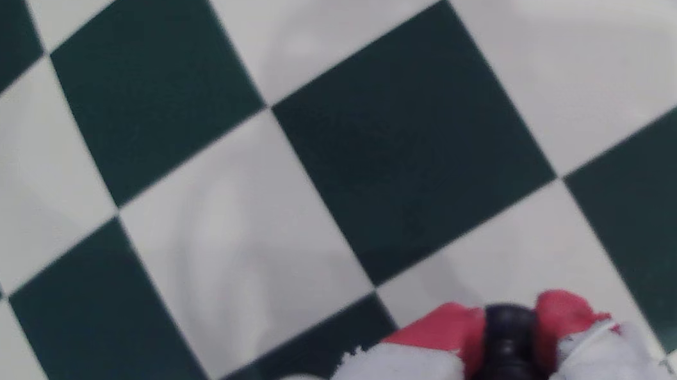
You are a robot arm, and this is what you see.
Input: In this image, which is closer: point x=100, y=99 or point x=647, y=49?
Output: point x=647, y=49
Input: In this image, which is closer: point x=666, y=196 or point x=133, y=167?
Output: point x=666, y=196
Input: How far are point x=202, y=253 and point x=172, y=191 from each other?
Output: about 0.013 m
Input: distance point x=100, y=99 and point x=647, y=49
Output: about 0.103 m
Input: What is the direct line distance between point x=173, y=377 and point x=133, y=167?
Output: about 0.041 m
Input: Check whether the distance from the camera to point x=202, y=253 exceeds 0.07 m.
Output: yep
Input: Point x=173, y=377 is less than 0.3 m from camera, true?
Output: yep
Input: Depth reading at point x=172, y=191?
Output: about 0.145 m
